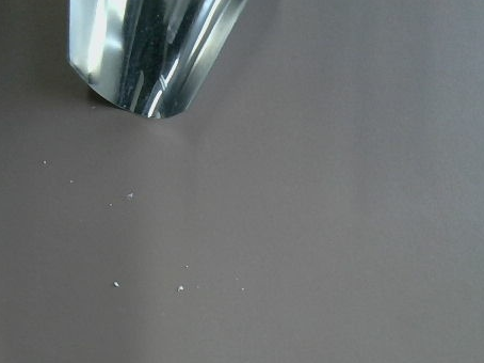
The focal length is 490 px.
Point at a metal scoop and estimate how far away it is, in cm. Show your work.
Position in the image: (151, 52)
Opposite edges: (68, 58), (216, 58)
Size in the image = 216 - 68 = 148 px
True size ≈ 8.0 cm
Distance = focal length · true size / size in the image = 490 · 8.0 / 148 = 26.5 cm
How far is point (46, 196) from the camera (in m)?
0.295
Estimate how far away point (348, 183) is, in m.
0.288
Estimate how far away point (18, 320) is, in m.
0.310
